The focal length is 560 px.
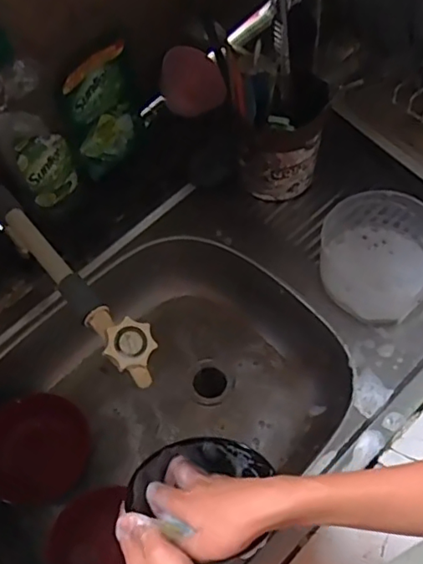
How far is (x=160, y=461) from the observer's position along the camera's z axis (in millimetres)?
555

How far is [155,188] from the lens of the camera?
0.816 metres

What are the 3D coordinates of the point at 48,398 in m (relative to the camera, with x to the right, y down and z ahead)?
(-0.213, 0.154, 0.715)

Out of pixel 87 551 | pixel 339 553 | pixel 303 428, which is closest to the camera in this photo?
pixel 339 553

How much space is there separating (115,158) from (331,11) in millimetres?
374

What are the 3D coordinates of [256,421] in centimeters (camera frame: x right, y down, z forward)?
(6.1, 19.1, 74.9)

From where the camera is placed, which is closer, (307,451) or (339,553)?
(339,553)

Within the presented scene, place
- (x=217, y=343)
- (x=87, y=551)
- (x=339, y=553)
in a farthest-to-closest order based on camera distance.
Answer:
(x=217, y=343) > (x=87, y=551) > (x=339, y=553)

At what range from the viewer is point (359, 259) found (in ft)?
2.406

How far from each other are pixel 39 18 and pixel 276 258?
383 mm

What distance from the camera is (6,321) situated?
0.725 metres

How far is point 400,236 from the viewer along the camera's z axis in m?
0.743

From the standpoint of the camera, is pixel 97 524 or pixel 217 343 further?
pixel 217 343

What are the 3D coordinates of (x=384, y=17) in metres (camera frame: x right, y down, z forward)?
(0.216, -0.324, 0.753)

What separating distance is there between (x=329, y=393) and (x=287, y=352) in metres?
0.087

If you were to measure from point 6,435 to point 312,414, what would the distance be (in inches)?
15.68

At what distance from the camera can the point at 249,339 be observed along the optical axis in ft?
2.691

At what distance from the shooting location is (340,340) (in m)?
0.693

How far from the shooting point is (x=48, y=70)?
2.160 ft

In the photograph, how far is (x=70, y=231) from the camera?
775mm

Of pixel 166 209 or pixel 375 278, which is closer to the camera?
pixel 375 278

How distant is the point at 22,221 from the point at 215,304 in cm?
31.8

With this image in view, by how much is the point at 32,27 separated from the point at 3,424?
1.472 ft
